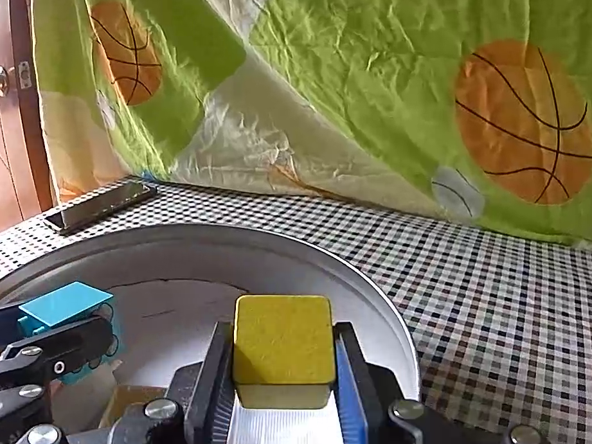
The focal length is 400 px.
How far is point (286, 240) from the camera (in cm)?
26.0
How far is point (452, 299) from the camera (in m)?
0.297
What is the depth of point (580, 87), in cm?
26.8
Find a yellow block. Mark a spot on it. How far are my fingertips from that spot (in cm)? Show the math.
Where the fingertips would meet: at (283, 340), depth ~ 12.9 cm
Yellow block: at (281, 342), depth ~ 10.7 cm
Forward = object depth - fingertip depth = 10.7 - 12.9 = -2.2 cm
Right of the fingertips ~ -0.1 cm
Down from the fingertips ~ -0.6 cm
Total distance = sqrt(forward**2 + right**2 + down**2) = sqrt((-2.2)**2 + (-0.1)**2 + (-0.6)**2) = 2.3 cm
